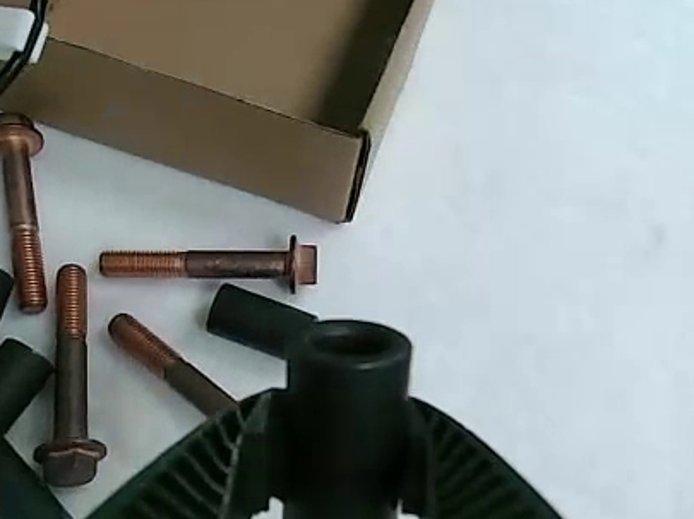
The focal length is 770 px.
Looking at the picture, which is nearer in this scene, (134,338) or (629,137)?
(134,338)

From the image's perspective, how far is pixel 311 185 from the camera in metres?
0.282

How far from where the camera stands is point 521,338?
0.282 m

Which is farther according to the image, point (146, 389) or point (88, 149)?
point (88, 149)

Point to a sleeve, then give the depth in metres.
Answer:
(350, 367), 0.123 metres

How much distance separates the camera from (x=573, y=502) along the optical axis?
0.253 meters

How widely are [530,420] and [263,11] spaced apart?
20.9 cm

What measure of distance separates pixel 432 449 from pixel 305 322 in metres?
0.140

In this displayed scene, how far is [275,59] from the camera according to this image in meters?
0.333

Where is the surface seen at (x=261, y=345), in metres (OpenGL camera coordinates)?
(-0.029, -0.029, -0.259)

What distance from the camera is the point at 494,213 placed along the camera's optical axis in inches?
12.15

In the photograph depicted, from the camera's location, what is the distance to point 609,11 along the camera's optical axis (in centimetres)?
37.7

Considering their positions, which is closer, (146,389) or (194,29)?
(146,389)

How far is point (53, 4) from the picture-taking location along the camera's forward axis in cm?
33.1

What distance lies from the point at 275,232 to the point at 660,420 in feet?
0.513

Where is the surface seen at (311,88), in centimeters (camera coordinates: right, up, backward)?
(-1.5, 7.1, -32.8)

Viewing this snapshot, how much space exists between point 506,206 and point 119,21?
0.586ft

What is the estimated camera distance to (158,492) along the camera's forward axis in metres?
0.107
